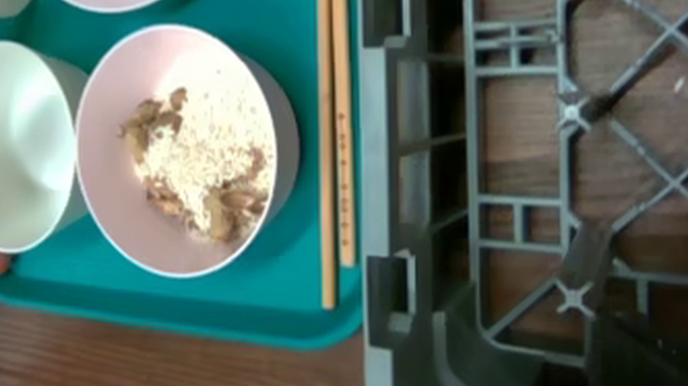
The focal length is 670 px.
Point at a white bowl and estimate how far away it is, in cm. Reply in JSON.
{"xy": [13, 93], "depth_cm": 41.5}
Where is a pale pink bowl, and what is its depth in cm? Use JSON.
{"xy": [149, 240], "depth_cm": 34.4}
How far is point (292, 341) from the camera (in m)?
0.324
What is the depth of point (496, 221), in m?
0.279
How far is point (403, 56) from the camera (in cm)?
22.0
